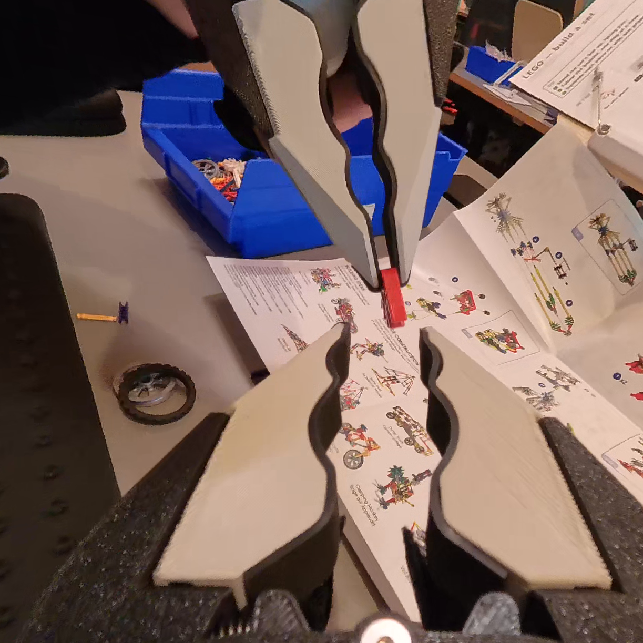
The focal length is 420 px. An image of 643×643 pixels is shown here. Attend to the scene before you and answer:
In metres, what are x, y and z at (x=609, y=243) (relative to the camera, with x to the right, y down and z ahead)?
(0.287, -0.077, 0.391)

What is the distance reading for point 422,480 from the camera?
251 millimetres

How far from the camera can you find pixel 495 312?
43.3 centimetres

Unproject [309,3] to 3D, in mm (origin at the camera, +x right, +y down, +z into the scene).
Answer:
(-1, -115, 176)

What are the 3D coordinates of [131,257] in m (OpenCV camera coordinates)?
(-0.164, -0.052, 0.426)

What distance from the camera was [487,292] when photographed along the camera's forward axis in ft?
1.454

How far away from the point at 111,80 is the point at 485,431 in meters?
0.302

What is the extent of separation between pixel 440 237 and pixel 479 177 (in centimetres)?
36.1

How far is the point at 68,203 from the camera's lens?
1.567 feet

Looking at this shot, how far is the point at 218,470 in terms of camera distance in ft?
0.267

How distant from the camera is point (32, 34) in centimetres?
27.2

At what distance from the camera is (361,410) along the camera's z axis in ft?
0.962

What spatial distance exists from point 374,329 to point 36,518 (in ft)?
0.874

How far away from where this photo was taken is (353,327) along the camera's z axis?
381mm

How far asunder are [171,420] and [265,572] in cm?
24.5

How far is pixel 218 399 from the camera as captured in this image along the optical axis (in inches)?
12.29
